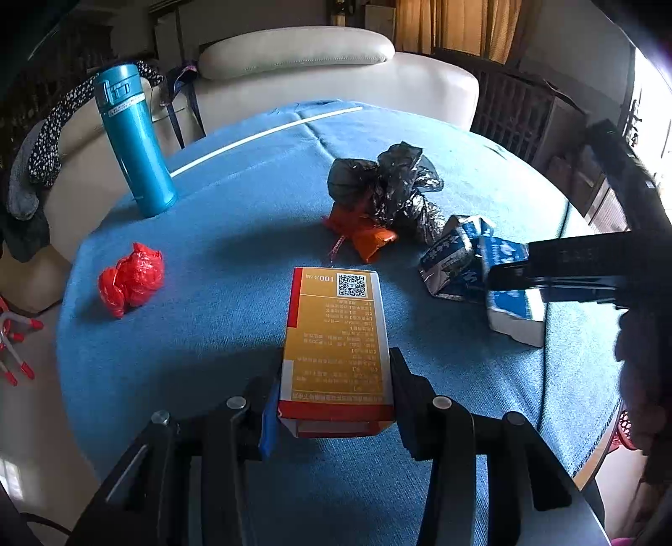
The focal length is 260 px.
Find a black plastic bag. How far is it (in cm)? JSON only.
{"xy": [384, 185], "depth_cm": 19.3}
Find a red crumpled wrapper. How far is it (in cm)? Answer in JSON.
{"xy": [130, 279], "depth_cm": 17.2}
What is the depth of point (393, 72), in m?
0.536
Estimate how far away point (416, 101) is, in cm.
61.0
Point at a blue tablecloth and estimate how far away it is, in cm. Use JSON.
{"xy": [235, 235], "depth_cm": 25.5}
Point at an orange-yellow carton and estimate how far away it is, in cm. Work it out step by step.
Location: (338, 345)
Endpoints: (283, 352), (389, 352)
Apparent span = 389 - 283 = 106 px
Actual span ≈ 4.6 cm
Depth = focal length × actual span / apparent span = 260 × 4.6 / 106 = 11.3 cm
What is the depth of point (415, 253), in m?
0.237
